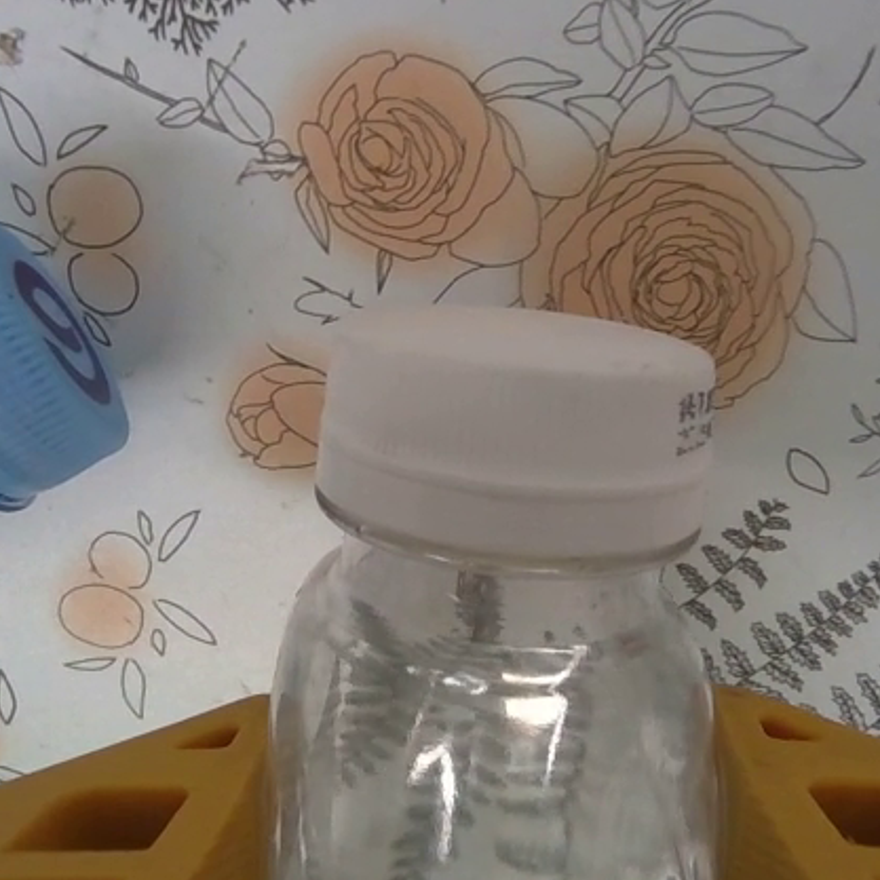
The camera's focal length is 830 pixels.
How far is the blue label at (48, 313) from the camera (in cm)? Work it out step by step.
True size ~ 1.9 cm
Edge pixels: (15, 263), (109, 403)
Size in the image = sqrt((109 - 15)**2 + (403 - 263)**2) = 169 px
Depth = focal length * true size / size in the image = 830 * 1.9 / 169 = 9.3 cm
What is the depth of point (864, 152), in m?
0.115
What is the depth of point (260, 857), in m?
0.079
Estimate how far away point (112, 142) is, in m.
0.110
